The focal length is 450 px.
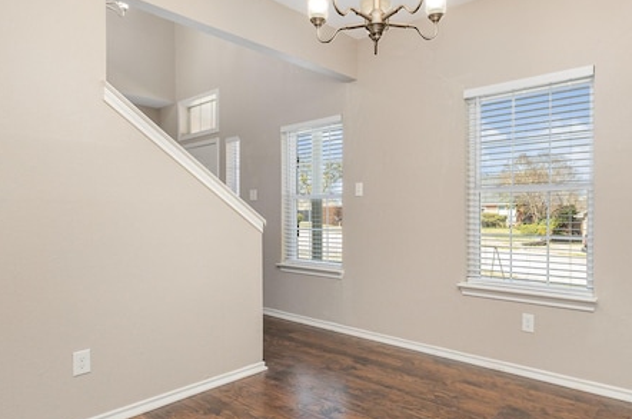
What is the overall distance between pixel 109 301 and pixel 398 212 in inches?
86.5

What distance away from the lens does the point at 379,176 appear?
381 centimetres

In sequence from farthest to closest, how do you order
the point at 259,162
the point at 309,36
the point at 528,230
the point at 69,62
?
the point at 259,162, the point at 309,36, the point at 528,230, the point at 69,62

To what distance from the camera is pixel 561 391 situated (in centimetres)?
270

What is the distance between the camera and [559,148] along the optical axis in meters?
2.83

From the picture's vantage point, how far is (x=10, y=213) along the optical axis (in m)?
2.23

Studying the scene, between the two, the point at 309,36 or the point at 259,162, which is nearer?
the point at 309,36

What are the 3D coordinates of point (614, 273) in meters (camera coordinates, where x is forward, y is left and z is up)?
(2.58, -1.84, -0.40)

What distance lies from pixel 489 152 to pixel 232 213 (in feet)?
6.22

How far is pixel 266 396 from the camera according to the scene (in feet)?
9.09

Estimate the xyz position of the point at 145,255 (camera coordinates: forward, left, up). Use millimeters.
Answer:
(2678, 974, -266)

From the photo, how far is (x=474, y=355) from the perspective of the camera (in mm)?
3225

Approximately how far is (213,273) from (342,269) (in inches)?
58.4

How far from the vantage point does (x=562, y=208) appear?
2836 mm

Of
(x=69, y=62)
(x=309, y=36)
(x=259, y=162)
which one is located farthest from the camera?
(x=259, y=162)

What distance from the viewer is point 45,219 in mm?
2325

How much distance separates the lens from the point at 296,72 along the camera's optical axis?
455 cm

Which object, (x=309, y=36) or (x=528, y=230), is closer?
(x=528, y=230)

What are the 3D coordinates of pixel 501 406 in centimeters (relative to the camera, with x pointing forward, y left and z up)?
(250, -109, -116)

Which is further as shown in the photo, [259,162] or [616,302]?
[259,162]

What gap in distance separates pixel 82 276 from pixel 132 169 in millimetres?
630

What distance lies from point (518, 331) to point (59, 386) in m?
2.78

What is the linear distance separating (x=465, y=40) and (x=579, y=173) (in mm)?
1304
